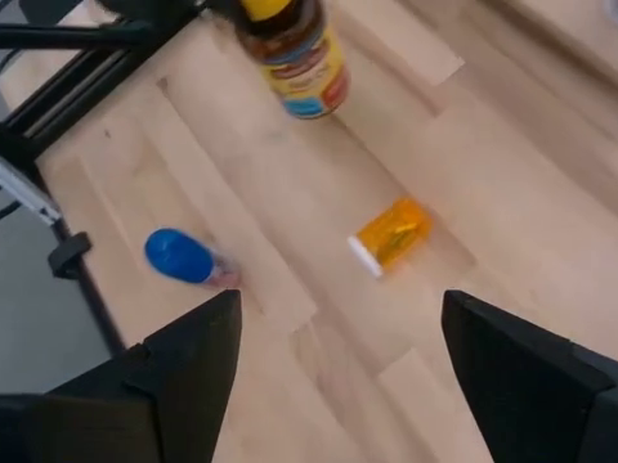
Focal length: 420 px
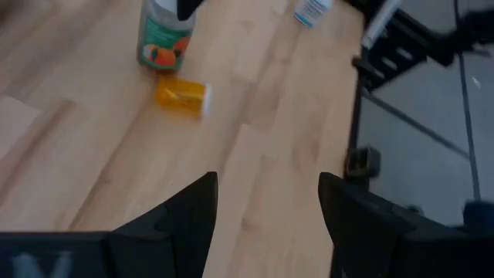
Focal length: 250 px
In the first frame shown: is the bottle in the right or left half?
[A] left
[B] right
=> [A] left
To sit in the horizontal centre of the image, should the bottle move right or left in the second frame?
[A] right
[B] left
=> [A] right
